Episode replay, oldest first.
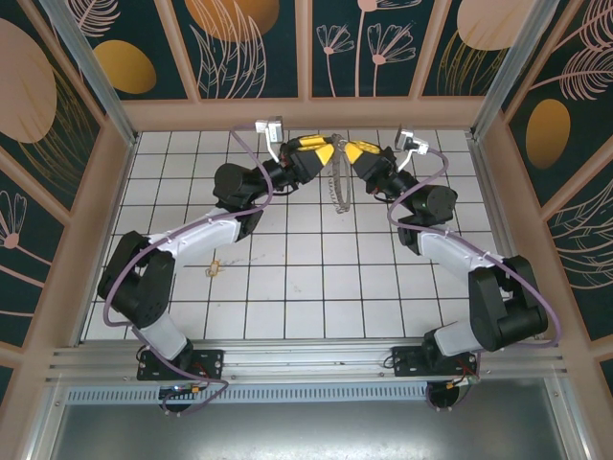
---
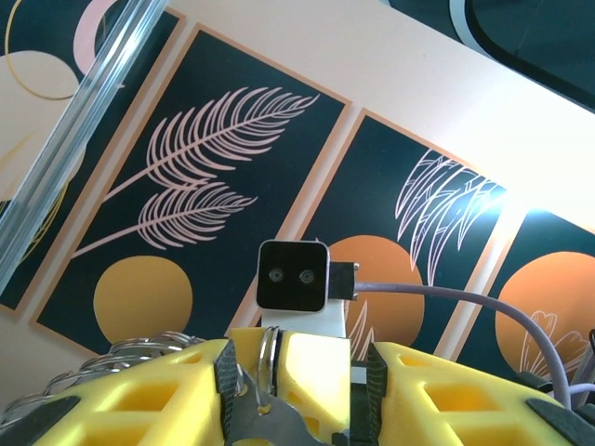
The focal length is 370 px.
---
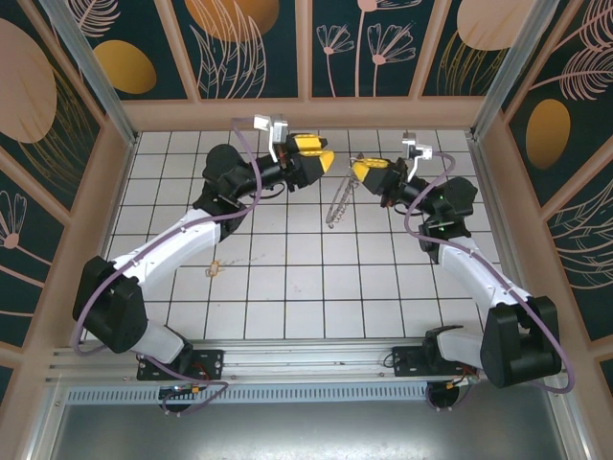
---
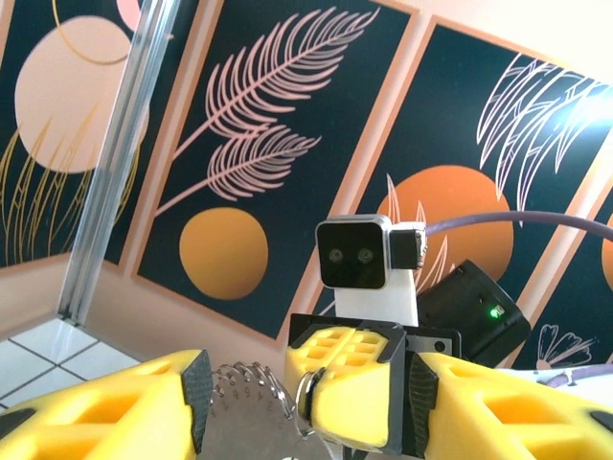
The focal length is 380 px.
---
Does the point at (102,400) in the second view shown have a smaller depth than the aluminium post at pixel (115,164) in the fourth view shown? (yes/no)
Yes.
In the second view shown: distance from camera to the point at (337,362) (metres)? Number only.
0.135
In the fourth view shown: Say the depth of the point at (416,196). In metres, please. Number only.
0.636
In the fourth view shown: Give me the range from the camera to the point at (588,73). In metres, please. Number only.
0.563
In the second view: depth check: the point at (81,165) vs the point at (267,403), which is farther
point at (81,165)
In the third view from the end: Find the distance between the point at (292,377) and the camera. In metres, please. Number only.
0.119
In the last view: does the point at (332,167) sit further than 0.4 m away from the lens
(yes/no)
Yes.
